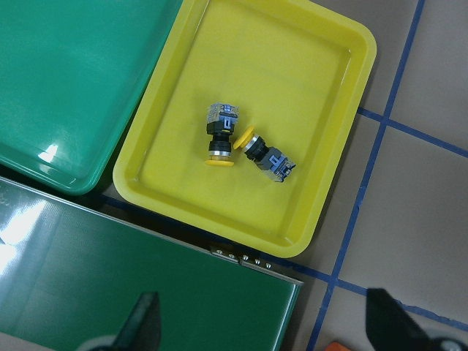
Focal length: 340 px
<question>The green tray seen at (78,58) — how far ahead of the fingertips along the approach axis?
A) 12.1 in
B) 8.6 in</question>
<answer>A</answer>
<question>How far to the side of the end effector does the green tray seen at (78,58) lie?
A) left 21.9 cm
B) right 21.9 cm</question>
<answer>A</answer>
